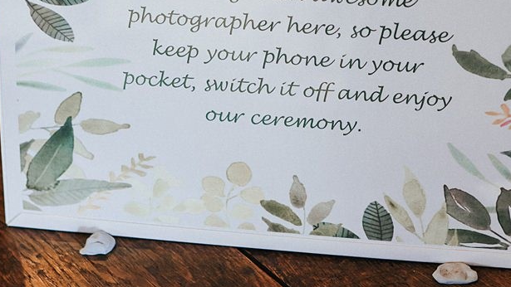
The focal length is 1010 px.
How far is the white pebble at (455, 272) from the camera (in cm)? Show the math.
Opposite edges: (432, 275), (478, 275)
True size ~ 3.6 cm
Apparent size = 478 - 432 = 46 px
Distance = focal length * true size / apparent size = 1010 * 3.6 / 46 = 79.0 cm
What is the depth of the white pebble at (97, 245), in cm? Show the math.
Opposite edges: (82, 247), (115, 247)
True size ~ 2.6 cm
Apparent size = 115 - 82 = 33 px
Distance = focal length * true size / apparent size = 1010 * 2.6 / 33 = 79.6 cm
